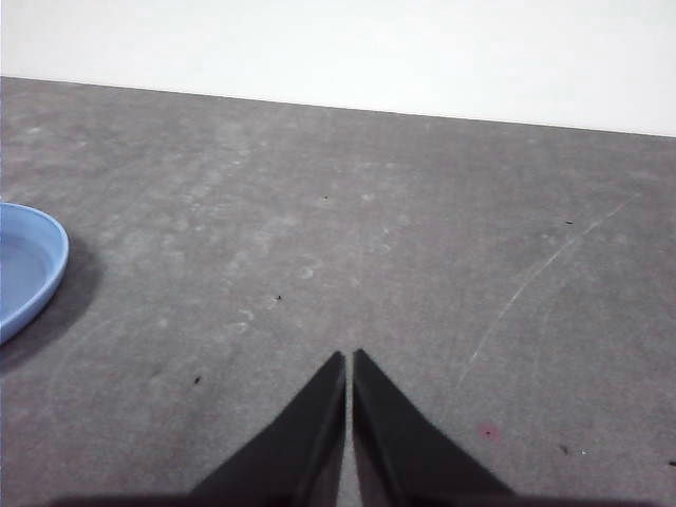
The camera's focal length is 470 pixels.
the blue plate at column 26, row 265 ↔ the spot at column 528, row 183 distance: 465 mm
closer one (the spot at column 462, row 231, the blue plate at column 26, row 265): the blue plate at column 26, row 265
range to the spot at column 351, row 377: 271 mm
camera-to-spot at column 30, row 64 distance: 740 mm
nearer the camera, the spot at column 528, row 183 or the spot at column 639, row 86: the spot at column 528, row 183
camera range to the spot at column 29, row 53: 731 mm
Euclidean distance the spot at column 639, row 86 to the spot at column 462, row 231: 414 mm
